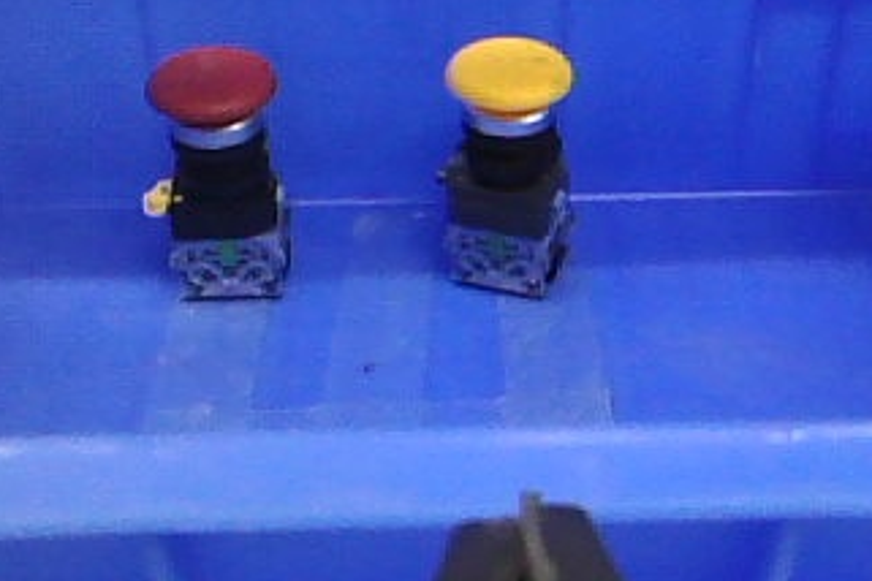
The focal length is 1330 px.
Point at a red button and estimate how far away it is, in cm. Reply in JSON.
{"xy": [213, 85], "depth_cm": 38.7}
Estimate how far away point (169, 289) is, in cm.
42.4
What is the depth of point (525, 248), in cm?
41.0
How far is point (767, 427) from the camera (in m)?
0.147
